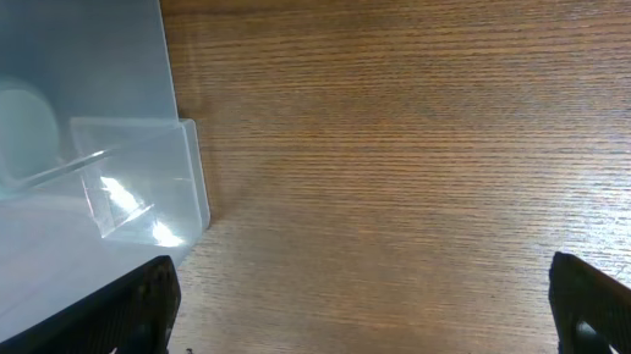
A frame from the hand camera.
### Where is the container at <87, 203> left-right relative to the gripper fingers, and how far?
left by 6.2 in

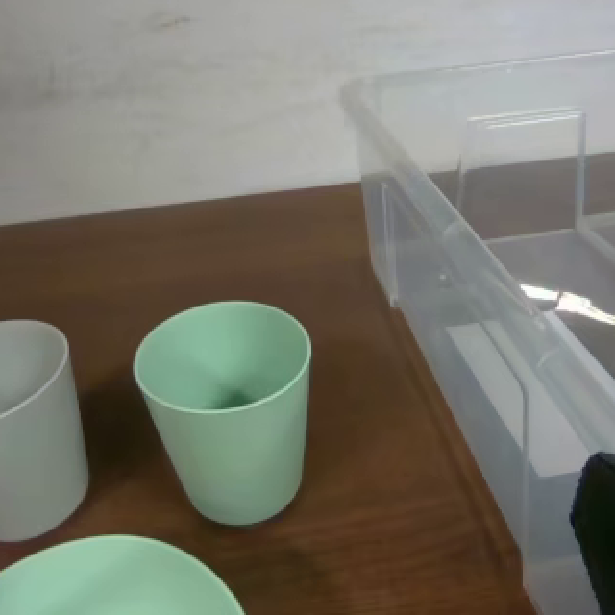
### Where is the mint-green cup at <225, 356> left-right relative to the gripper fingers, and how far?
left by 1.2 in

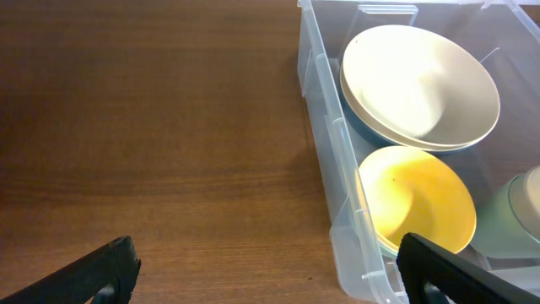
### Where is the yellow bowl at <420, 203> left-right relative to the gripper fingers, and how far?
right by 7.0 in

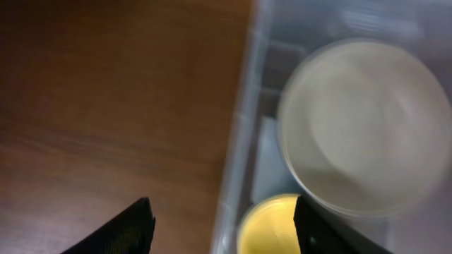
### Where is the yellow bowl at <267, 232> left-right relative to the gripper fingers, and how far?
right by 2.3 in

